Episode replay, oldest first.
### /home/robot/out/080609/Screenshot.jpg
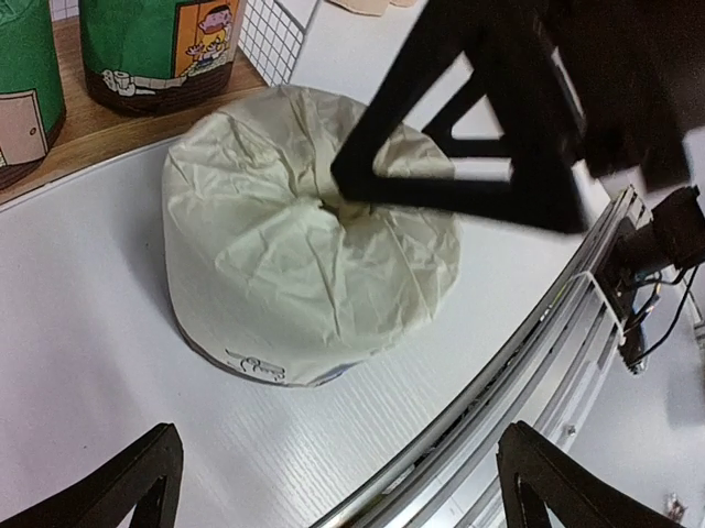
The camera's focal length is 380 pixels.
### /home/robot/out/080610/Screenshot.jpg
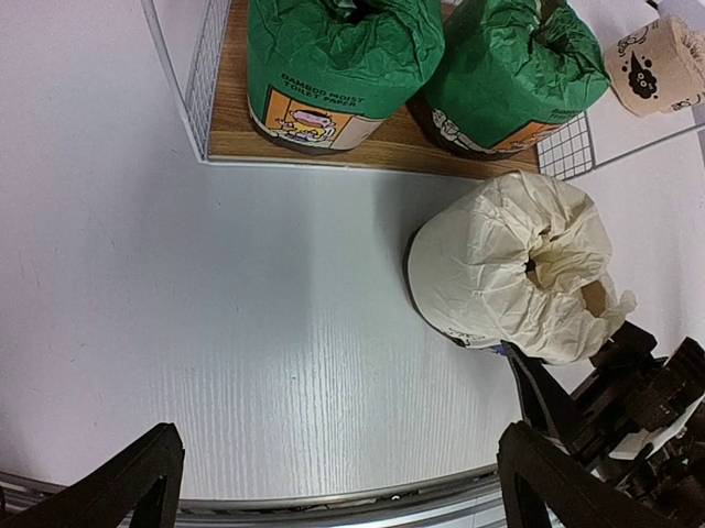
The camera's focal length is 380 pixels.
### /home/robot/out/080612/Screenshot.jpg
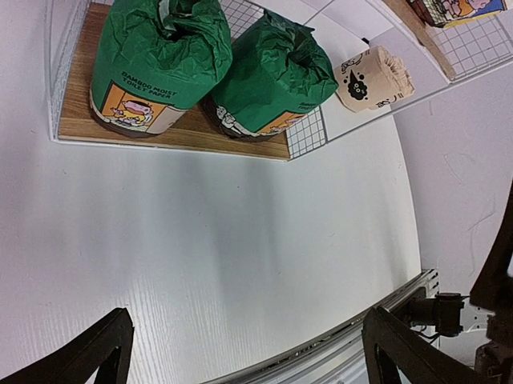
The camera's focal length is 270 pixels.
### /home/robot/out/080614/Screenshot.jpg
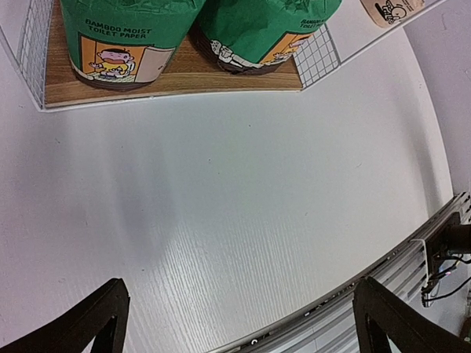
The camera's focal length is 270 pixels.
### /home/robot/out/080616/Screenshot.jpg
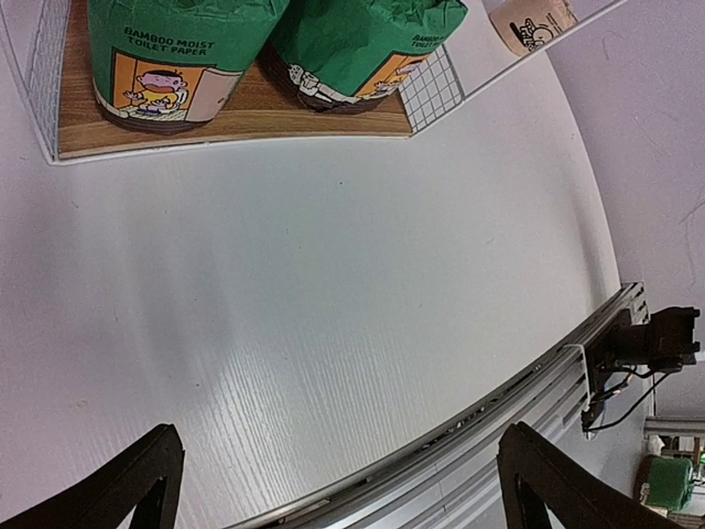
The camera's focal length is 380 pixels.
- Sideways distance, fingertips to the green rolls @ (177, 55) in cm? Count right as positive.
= -7.7
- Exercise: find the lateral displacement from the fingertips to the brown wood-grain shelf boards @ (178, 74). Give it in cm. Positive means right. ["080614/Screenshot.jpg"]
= -6.4
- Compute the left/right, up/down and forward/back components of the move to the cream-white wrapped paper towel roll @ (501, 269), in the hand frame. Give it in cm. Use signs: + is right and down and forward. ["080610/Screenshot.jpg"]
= (+8.2, -0.4, +10.1)
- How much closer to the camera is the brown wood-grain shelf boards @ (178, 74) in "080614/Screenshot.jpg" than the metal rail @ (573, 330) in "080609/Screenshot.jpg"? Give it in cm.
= 5.7
